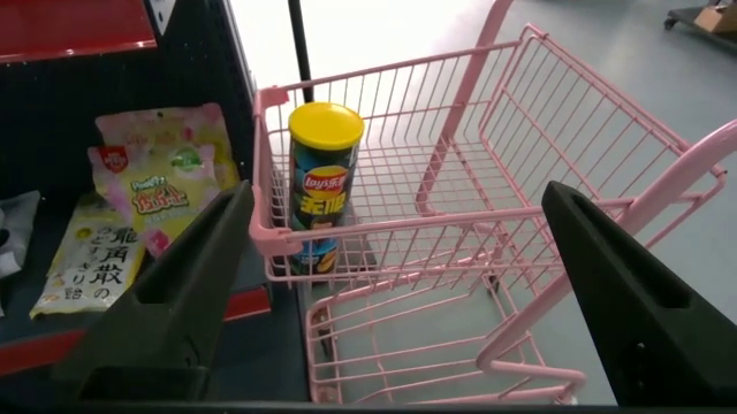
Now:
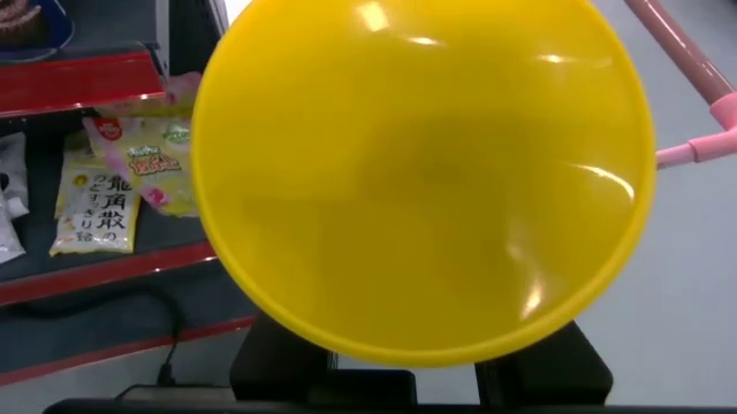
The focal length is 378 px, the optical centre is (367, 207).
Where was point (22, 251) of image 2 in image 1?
[1, 313]
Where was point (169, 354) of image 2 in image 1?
out of view
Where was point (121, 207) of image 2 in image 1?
[121, 260]
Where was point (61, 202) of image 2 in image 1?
[57, 258]
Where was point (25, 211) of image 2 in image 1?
[17, 268]
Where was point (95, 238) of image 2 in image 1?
[84, 295]
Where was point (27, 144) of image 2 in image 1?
[39, 204]
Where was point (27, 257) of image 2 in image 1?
[5, 320]
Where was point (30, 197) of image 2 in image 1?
[28, 257]
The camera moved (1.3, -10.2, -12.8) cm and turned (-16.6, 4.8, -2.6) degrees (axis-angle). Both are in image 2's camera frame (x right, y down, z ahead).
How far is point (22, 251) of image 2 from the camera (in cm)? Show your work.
Same point in image 1: (1, 313)
Lens distortion: small
Corrected for the turn = (1, 313) rotated by (16.6, -4.8, 2.6) degrees = (-54, 187)
Shift in x = -54 − 22 = -76 px
Pixels from centre = -54 − 367 = -421 px
Depth = (focal length × move right − pixels from centre × move ahead) / shift = (378 × 1.3 − (-421) × (-12.8)) / (-76) = (491.4 − 5388.8) / (-76) = -4897.4 / (-76) = 64.4 cm
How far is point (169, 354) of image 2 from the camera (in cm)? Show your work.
Same point in image 1: out of view, so can't triangulate
Depth ≈ 103.9 cm
